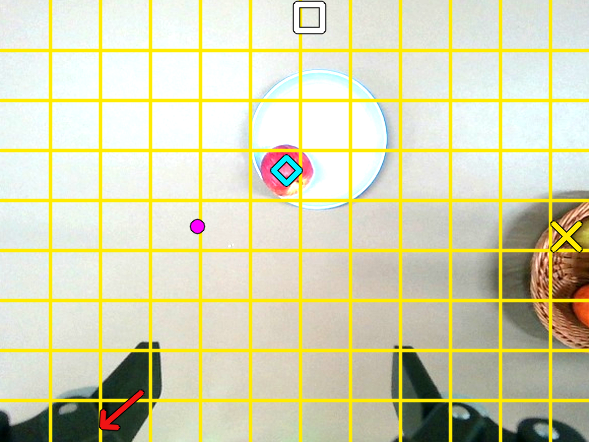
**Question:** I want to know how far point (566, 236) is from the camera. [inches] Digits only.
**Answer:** 22.9

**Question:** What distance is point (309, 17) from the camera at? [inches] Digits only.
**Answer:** 22.5

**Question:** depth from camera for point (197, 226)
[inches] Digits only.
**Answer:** 25.0

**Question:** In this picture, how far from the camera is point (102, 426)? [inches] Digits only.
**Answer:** 3.7

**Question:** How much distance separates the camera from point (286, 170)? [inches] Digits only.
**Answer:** 21.3

